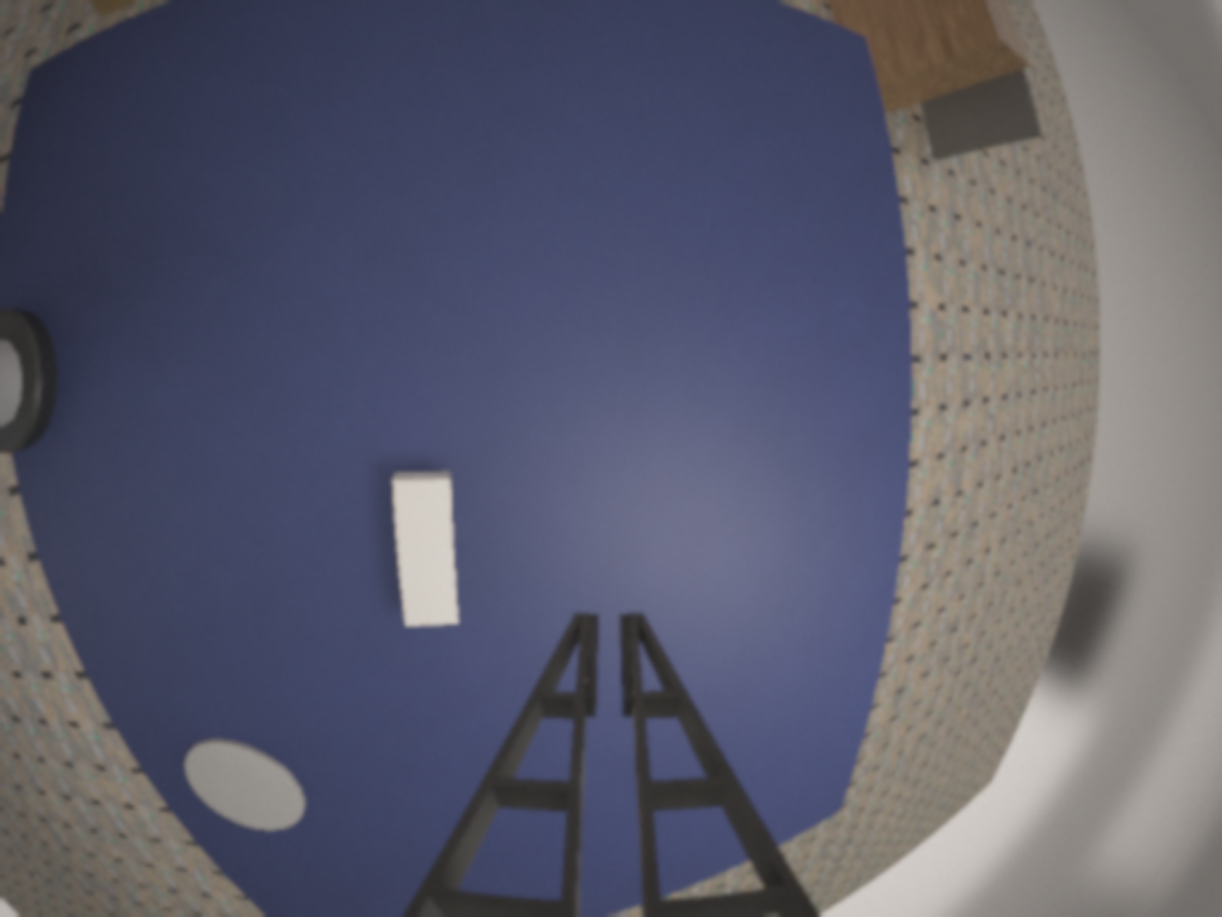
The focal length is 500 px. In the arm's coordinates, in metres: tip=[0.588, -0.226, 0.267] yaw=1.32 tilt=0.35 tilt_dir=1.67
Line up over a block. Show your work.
Block: pixel (426, 548)
Spot straight below the gripper: (509, 472)
Error right in the image ≈ -0.050 m
Error up in the image ≈ -0.034 m
Image right, in the arm's axes = (cos(yaw), sin(yaw)) = (cos(1.32), sin(1.32)) = (0.248, 0.969)
Image up, in the arm's axes = (-sin(yaw), cos(yaw)) = (-0.969, 0.248)
Move = error right × image right + error up × image up = -0.050 × (0.248, 0.969) + (-0.034) × (-0.969, 0.248) = (0.021, -0.057) m
Goal = tip + move = (0.588, -0.226) + (0.021, -0.057) = (0.609, -0.283) m
Length of the move = √(0.021² + (-0.057)²) = 0.061 m
Lined up to begin with (within 0.02 m)? 0.061 ≥ 0.02, so no
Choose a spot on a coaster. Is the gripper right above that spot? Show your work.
Coaster: pixel (244, 784)
Spot straight below the gripper: (509, 472)
Error right in the image ≈ -0.231 m
Error up in the image ≈ -0.221 m
Image right, in the arm's axes = (cos(yaw), sin(yaw)) = (cos(1.32), sin(1.32)) = (0.248, 0.969)
Image up, in the arm's axes = (-sin(yaw), cos(yaw)) = (-0.969, 0.248)
Move = error right × image right + error up × image up = -0.231 × (0.248, 0.969) + (-0.221) × (-0.969, 0.248) = (0.157, -0.279) m
Goal = tip + move = (0.588, -0.226) + (0.157, -0.279) = (0.745, -0.505) m
Length of the move = √(0.157² + (-0.279)²) = 0.320 m
Lined up (within 0.02 m)? 0.320 ≥ 0.02, so no
